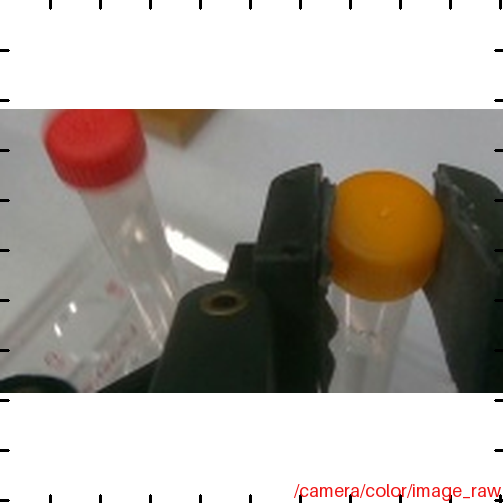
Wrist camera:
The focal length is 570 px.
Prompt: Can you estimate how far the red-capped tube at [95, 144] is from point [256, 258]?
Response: roughly 6.4 centimetres

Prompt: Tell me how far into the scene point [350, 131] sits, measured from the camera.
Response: roughly 29.2 centimetres

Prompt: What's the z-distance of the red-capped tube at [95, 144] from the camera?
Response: roughly 12.4 centimetres

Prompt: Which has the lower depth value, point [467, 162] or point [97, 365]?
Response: point [97, 365]

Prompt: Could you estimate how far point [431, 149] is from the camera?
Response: roughly 28.2 centimetres

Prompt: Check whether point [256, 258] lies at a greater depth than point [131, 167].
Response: no

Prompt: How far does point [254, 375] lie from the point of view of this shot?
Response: roughly 6.0 centimetres

